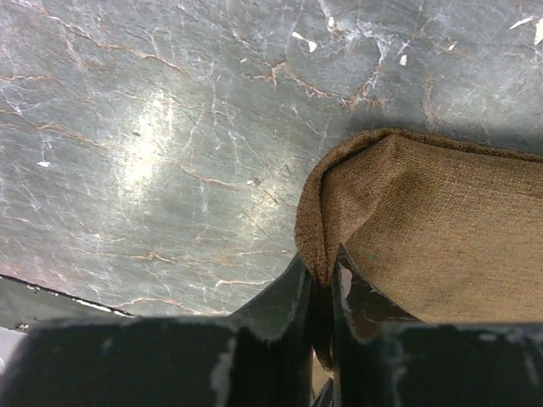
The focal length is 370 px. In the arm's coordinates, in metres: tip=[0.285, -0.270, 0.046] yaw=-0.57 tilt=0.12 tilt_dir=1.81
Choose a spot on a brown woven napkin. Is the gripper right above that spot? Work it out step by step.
Brown woven napkin: pixel (494, 235)
Where the gripper would land: (328, 189)
Gap right in the image ≈ 0.078 m
Gap up in the image ≈ -0.013 m
Image right, in the arm's axes = (cos(yaw), sin(yaw)) = (cos(-0.57), sin(-0.57)) = (0.842, -0.540)
Image up, in the arm's axes = (-sin(yaw), cos(yaw)) = (0.540, 0.842)
Move = gap right * image right + gap up * image up = 0.078 * (0.842, -0.540) + (-0.013) * (0.540, 0.842) = (0.059, -0.053) m
Target = tip + move = (0.285, -0.270) + (0.059, -0.053) = (0.344, -0.323) m
Length of the move = sqrt(0.059^2 + (-0.053)^2) = 0.079 m
Lined up (within 0.02 m)? 0.079 >= 0.02, so no
